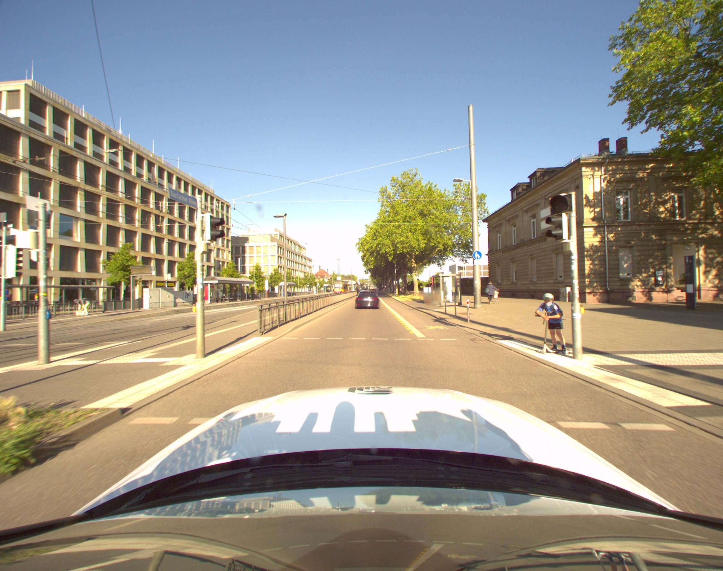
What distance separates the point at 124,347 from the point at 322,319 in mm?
7297

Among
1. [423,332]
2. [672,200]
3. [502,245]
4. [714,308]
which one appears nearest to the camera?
[423,332]

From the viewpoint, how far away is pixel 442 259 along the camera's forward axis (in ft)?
146

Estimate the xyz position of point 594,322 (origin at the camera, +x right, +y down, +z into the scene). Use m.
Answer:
(9.01, 1.49, 10.67)

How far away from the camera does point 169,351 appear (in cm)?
675

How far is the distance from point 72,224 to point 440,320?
45.5 metres

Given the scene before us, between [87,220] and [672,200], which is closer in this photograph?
[672,200]

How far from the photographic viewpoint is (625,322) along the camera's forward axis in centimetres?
1033

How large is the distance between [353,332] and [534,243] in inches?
879

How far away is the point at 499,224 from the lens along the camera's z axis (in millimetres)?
31121

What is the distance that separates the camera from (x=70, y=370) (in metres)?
5.31

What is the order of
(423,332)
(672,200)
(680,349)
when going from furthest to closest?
1. (672,200)
2. (423,332)
3. (680,349)

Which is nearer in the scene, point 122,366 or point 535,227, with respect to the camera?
point 122,366

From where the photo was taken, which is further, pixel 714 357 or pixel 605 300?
pixel 605 300

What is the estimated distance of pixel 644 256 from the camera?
1832 cm

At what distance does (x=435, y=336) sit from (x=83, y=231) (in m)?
46.5

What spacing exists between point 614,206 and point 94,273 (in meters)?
55.6

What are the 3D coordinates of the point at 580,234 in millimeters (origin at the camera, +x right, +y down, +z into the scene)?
(14992, -3432, 18974)

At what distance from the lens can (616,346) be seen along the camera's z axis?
22.0ft

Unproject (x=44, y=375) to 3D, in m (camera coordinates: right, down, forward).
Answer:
(-6.03, 1.69, 5.06)

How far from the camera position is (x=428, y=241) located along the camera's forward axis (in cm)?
3874

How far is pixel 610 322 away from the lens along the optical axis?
10340mm

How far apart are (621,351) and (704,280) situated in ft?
67.8
